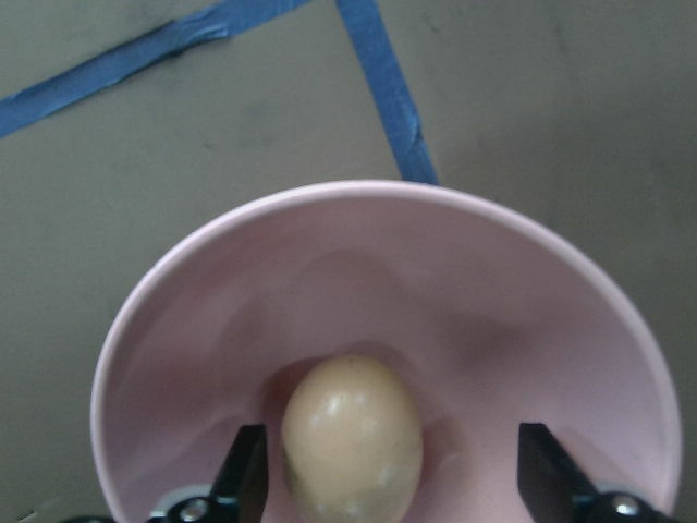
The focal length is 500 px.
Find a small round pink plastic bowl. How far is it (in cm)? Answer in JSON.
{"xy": [494, 305], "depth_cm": 14.3}
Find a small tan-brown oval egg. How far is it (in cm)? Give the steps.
Pixel: (353, 442)
Opposite edges: (281, 439), (422, 439)
Size in the image = 422 - 281 = 141 px
Physical size ≈ 4.0 cm
Distance = focal length · physical size / size in the image = 500 · 4.0 / 141 = 14.2 cm
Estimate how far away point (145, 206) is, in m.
0.164
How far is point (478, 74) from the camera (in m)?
0.143
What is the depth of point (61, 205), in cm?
16.7
